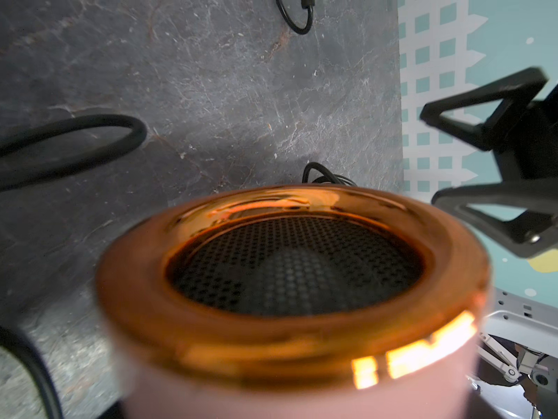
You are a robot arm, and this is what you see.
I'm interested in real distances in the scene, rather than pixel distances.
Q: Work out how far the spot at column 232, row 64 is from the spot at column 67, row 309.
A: about 17.1 cm
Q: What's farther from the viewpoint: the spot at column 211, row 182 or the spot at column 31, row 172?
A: the spot at column 211, row 182
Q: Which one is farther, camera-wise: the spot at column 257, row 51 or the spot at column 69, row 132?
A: the spot at column 257, row 51
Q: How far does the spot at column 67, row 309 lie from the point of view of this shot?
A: about 12.2 cm
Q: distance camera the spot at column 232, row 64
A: about 17.9 cm
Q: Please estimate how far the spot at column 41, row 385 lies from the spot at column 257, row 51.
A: about 23.0 cm
